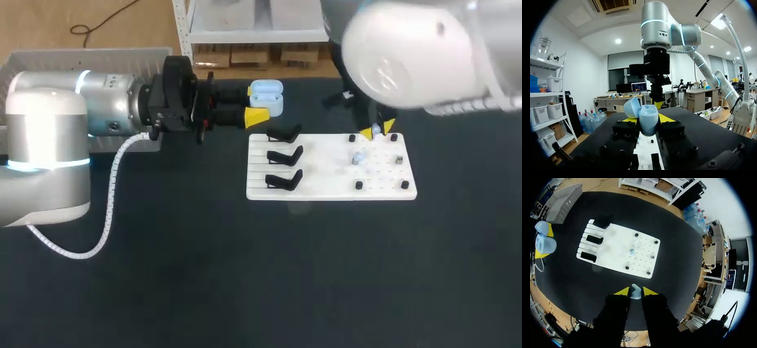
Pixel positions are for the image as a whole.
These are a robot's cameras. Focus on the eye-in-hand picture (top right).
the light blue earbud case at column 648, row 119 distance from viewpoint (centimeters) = 8
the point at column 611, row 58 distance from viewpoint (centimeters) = 312
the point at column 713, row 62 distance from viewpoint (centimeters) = 285
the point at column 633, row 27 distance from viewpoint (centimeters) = 159
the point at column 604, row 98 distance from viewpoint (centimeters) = 223
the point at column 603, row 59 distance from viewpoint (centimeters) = 307
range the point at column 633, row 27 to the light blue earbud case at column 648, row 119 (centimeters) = 213
